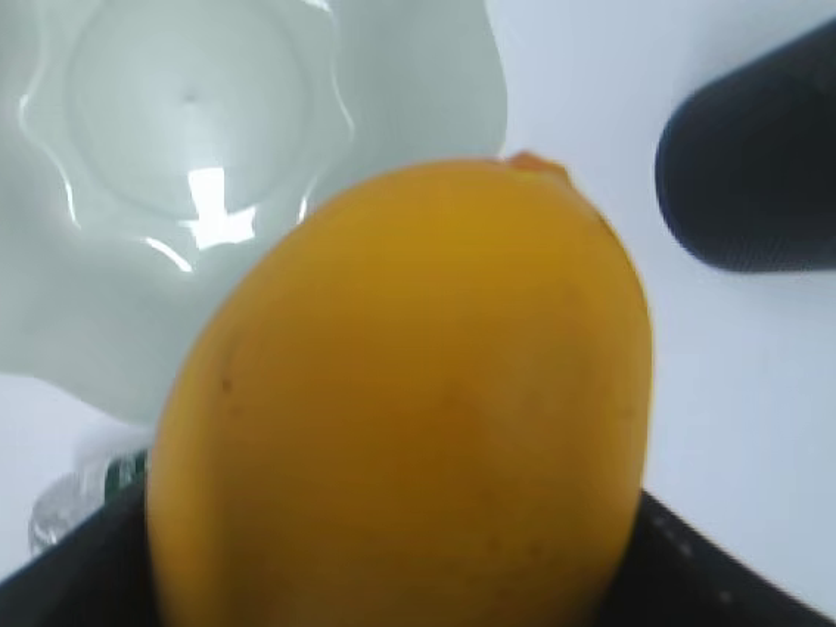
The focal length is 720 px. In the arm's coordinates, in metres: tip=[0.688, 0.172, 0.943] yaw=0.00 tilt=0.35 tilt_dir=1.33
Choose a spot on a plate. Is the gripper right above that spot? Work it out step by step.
Plate: at (187, 104)
Going straight down, the gripper lands at: (381, 542)
Error right in the picture: about -0.056 m
Error up in the picture: about 0.114 m
Picture right, in the arm's axes = (cos(yaw), sin(yaw)) = (cos(0.00), sin(0.00)) = (1.000, 0.000)
Picture up, in the arm's axes = (-sin(yaw), cos(yaw)) = (0.000, 1.000)
Move = error right * picture right + error up * picture up = -0.056 * (1.000, 0.000) + 0.114 * (0.000, 1.000) = (-0.056, 0.114) m
Goal = tip + move = (0.688, 0.172) + (-0.056, 0.114) = (0.632, 0.286) m
Length of the move = sqrt((-0.056)^2 + 0.114^2) = 0.127 m
Lined up (within 0.02 m)? 0.127 >= 0.02, so no
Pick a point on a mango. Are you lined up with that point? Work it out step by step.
Mango: at (407, 397)
Going straight down, the gripper lands at: (381, 542)
Error right in the picture: about -0.001 m
Error up in the picture: about 0.029 m
Picture right, in the arm's axes = (cos(yaw), sin(yaw)) = (cos(0.00), sin(0.00)) = (1.000, 0.000)
Picture up, in the arm's axes = (-sin(yaw), cos(yaw)) = (0.000, 1.000)
Move = error right * picture right + error up * picture up = -0.001 * (1.000, 0.000) + 0.029 * (0.000, 1.000) = (-0.001, 0.029) m
Goal = tip + move = (0.688, 0.172) + (-0.001, 0.029) = (0.687, 0.201) m
Length of the move = sqrt((-0.001)^2 + 0.029^2) = 0.029 m
Lined up (within 0.02 m)? 0.029 >= 0.02, so no
